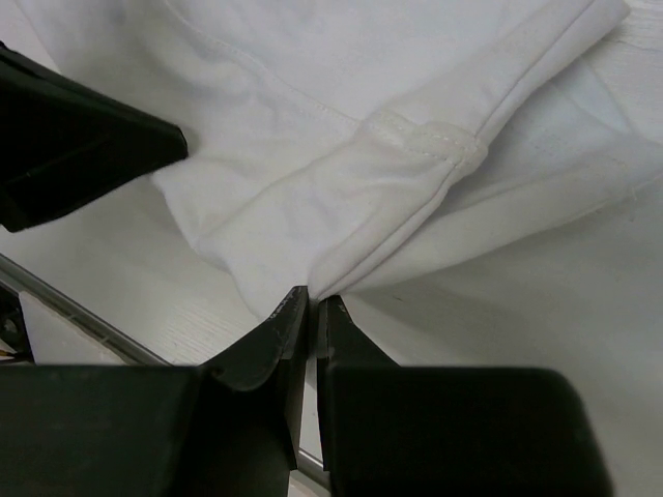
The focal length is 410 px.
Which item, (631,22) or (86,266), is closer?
(631,22)

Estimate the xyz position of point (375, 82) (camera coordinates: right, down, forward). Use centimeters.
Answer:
(1.9, -7.5, 17.7)

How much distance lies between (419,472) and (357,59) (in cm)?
18.2

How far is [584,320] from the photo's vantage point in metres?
0.173

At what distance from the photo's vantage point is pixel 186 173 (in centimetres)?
22.5

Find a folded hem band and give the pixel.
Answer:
(487, 98)

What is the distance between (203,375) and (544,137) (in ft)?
0.524

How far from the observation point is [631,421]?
0.178 meters

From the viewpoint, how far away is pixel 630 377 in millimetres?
172

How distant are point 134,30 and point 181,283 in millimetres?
167

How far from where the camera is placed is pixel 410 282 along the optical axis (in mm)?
208

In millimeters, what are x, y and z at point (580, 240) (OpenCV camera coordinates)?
(101, -6, 163)

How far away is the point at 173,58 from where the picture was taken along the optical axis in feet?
0.728

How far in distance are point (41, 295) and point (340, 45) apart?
1.404 ft

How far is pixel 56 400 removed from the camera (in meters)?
0.033

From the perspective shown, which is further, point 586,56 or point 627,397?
point 627,397

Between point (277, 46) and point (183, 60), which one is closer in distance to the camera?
point (277, 46)

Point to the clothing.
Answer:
[311, 197]

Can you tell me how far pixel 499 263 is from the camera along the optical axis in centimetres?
18.2
